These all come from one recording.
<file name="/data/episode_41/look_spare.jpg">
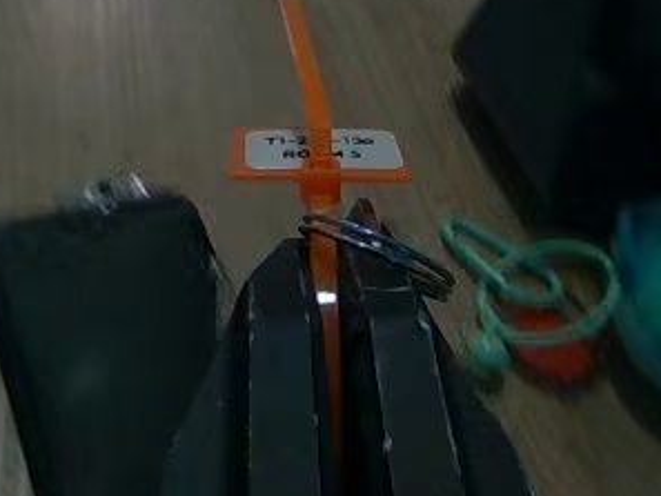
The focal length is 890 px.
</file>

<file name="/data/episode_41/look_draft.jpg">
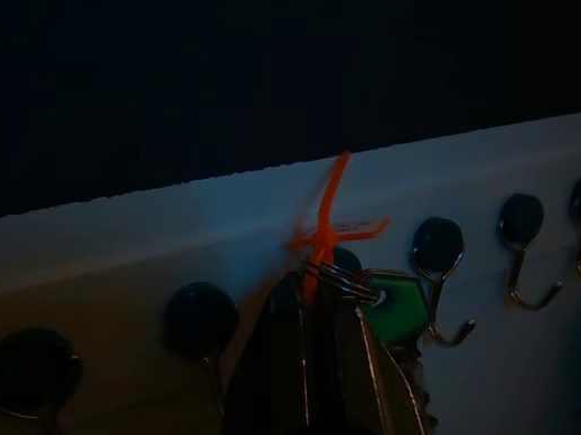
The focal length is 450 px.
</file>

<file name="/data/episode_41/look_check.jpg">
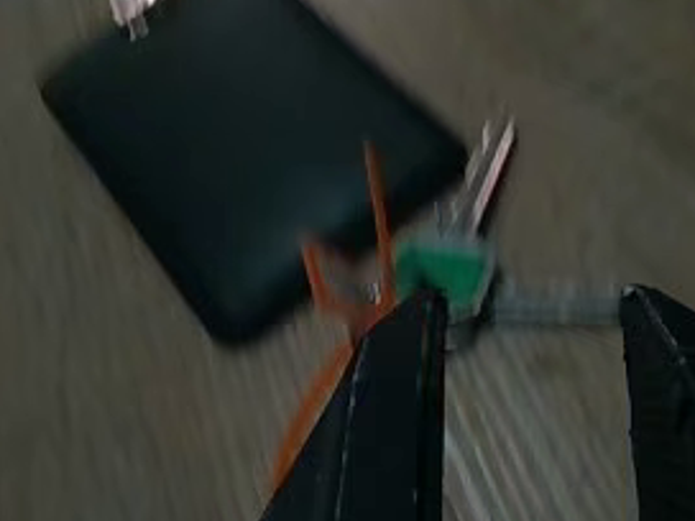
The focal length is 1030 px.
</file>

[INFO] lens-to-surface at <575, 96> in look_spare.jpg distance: 271mm.
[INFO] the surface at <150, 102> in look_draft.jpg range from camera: 116mm.
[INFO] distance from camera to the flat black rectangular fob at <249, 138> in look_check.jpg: 238mm.
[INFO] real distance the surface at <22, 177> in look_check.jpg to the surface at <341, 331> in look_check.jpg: 103mm.
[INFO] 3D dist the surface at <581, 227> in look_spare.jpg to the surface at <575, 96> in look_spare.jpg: 44mm.
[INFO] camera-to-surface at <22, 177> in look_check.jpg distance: 264mm.
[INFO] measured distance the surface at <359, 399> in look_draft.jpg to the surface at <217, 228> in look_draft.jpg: 66mm.
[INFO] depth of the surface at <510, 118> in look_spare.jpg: 302mm.
